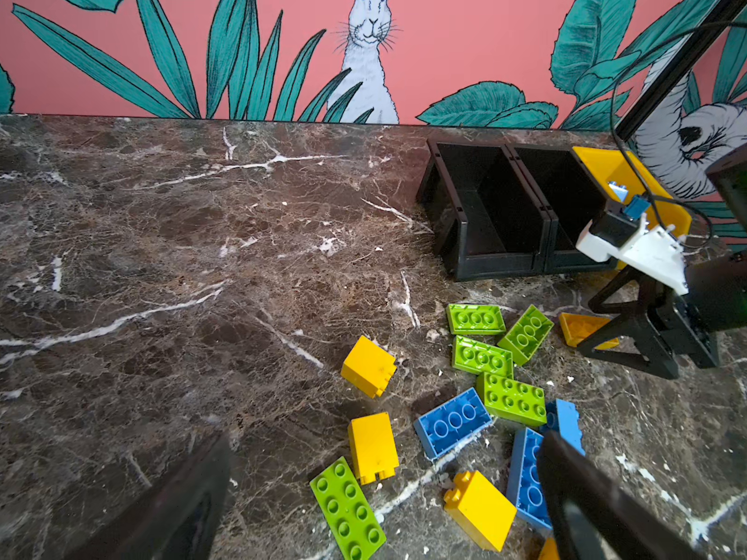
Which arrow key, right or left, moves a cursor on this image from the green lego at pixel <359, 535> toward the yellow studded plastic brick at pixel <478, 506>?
Right
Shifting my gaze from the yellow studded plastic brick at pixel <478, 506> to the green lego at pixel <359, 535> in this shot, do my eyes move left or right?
Left
